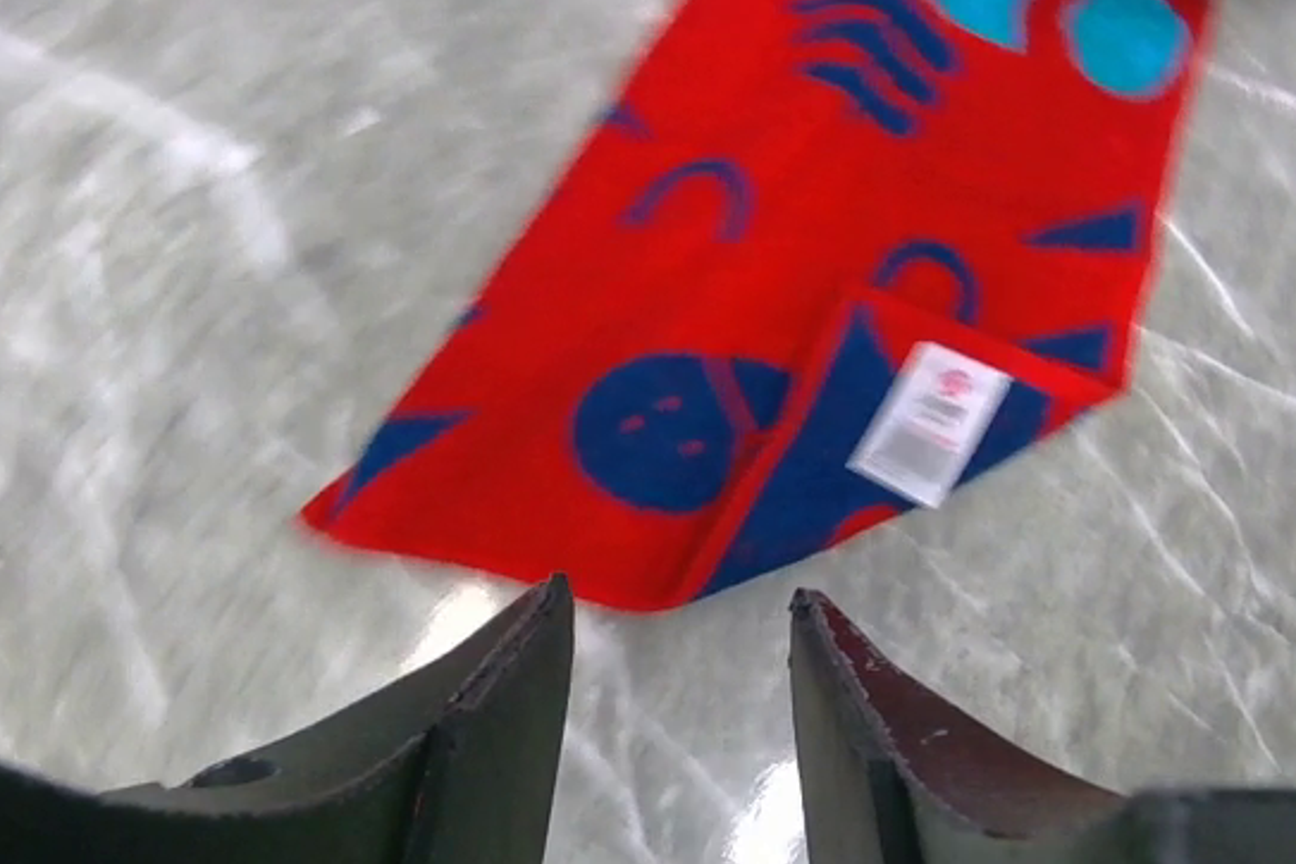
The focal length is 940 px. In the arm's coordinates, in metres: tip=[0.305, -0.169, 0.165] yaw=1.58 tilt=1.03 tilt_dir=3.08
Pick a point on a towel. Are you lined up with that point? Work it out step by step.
Towel: at (889, 144)
Spot straight below the gripper: (646, 622)
Error right in the image ≈ 0.082 m
Error up in the image ≈ 0.166 m
Image right, in the arm's axes = (cos(yaw), sin(yaw)) = (cos(1.58), sin(1.58)) = (-0.009, 1.000)
Image up, in the arm's axes = (-sin(yaw), cos(yaw)) = (-1.000, -0.009)
Move = error right · image right + error up · image up = 0.082 · (-0.009, 1.000) + 0.166 · (-1.000, -0.009) = (-0.167, 0.081) m
Goal = tip + move = (0.305, -0.169) + (-0.167, 0.081) = (0.138, -0.088) m
Distance to move = √((-0.167)² + 0.081²) = 0.186 m
Lined up (within 0.02 m)? 0.186 ≥ 0.02, so no
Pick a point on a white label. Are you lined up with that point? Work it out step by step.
White label: at (924, 433)
Spot straight below the gripper: (646, 622)
Error right in the image ≈ 0.092 m
Error up in the image ≈ 0.063 m
Image right, in the arm's axes = (cos(yaw), sin(yaw)) = (cos(1.58), sin(1.58)) = (-0.009, 1.000)
Image up, in the arm's axes = (-sin(yaw), cos(yaw)) = (-1.000, -0.009)
Move = error right · image right + error up · image up = 0.092 · (-0.009, 1.000) + 0.063 · (-1.000, -0.009) = (-0.064, 0.091) m
Goal = tip + move = (0.305, -0.169) + (-0.064, 0.091) = (0.241, -0.078) m
Distance to move = √((-0.064)² + 0.091²) = 0.111 m
Lined up (within 0.02 m)? 0.111 ≥ 0.02, so no
